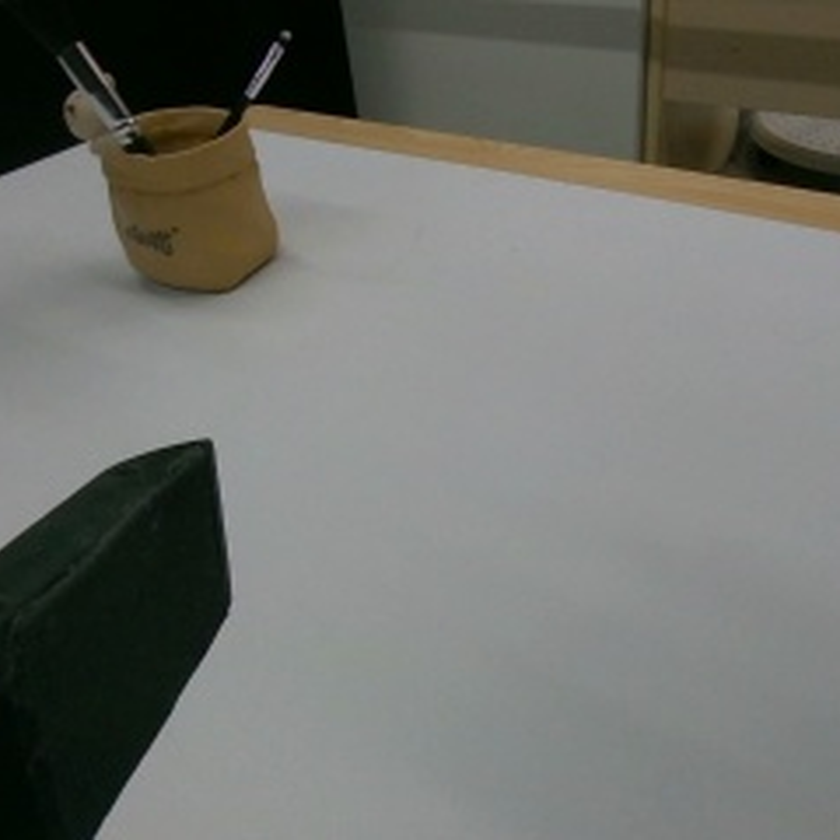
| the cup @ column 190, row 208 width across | 7.9 cm |
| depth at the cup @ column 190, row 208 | 37.9 cm |
